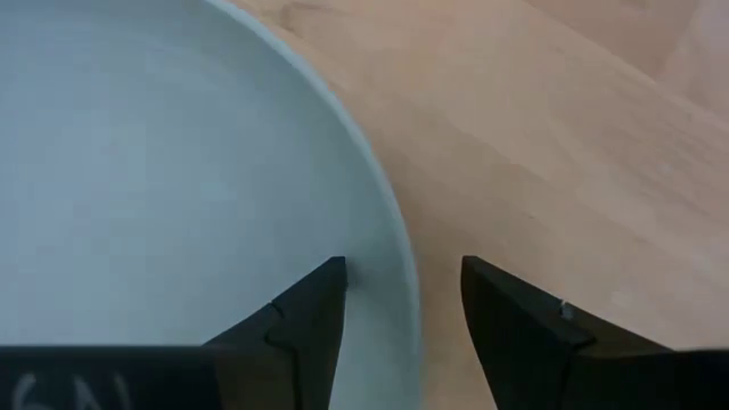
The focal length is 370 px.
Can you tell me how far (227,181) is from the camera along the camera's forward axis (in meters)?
0.111

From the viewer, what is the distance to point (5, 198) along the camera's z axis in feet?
0.366

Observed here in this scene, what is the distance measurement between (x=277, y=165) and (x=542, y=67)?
8.6cm

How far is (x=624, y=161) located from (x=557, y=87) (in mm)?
31

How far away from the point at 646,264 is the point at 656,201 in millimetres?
20

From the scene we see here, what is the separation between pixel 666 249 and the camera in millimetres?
113

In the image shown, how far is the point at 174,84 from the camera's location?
0.358ft

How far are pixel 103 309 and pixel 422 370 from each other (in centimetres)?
10.1

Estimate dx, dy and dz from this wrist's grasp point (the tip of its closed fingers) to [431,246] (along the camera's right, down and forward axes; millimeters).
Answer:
(9, -6, 4)

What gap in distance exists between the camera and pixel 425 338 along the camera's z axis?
113mm

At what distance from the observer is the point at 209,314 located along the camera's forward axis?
11.4cm

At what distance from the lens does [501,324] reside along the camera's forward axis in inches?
3.14

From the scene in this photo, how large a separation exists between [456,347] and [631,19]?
0.375ft

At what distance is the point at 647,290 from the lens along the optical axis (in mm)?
113

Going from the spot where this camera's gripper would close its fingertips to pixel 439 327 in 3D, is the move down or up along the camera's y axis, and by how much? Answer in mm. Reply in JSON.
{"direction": "down", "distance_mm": 19}

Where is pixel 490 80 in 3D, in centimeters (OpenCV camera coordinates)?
(3.8, -3.9, 11.2)

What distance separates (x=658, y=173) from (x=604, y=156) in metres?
0.018

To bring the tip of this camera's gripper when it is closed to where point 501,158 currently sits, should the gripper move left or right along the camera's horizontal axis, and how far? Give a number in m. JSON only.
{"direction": "right", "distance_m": 0.031}

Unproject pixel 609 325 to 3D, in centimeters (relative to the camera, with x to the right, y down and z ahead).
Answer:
(4.3, 2.1, 6.5)

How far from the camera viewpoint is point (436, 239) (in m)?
0.113

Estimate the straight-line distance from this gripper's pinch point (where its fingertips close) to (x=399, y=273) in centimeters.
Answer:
0.2

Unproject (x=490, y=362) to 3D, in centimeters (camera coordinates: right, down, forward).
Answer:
(2.9, 3.7, 8.6)
